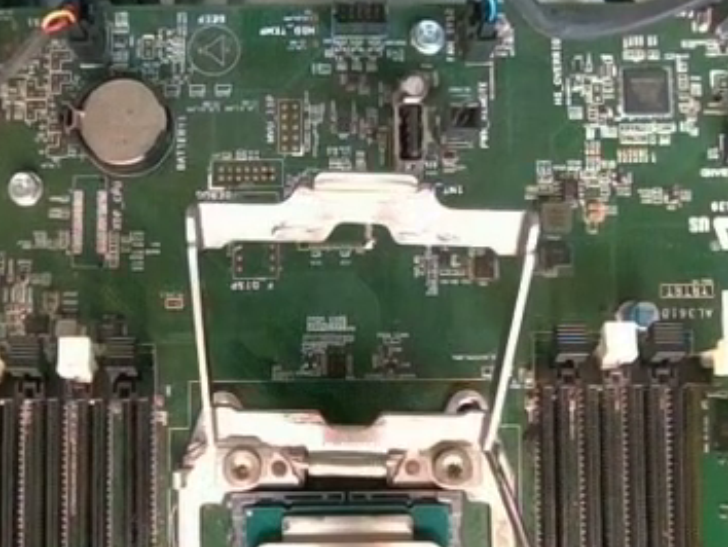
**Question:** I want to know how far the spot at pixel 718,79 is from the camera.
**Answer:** 200 millimeters

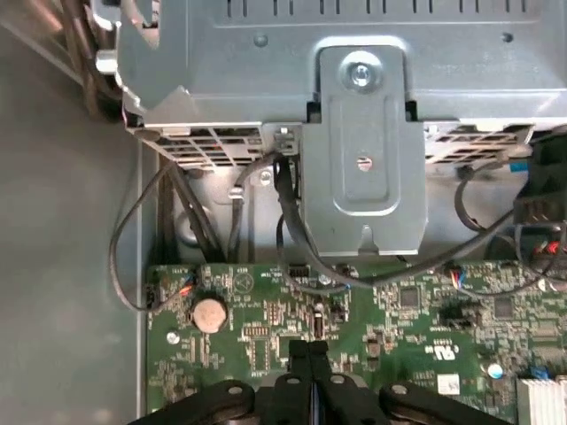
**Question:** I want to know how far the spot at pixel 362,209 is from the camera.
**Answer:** 137 millimeters

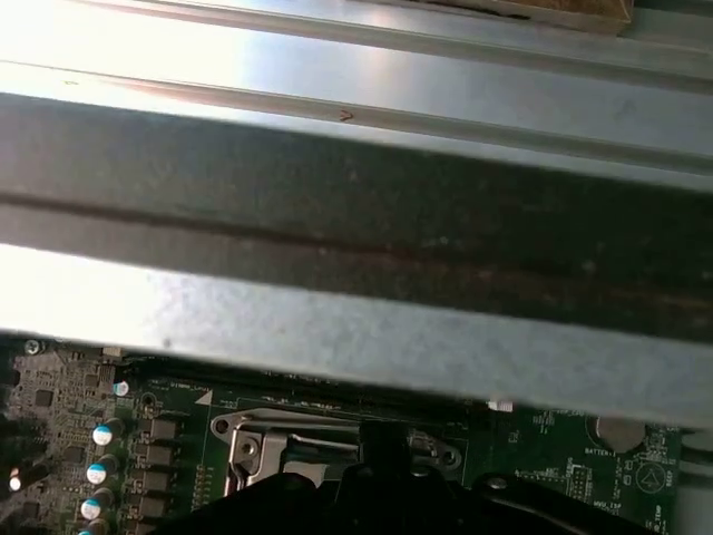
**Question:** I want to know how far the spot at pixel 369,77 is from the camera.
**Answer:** 212 millimeters

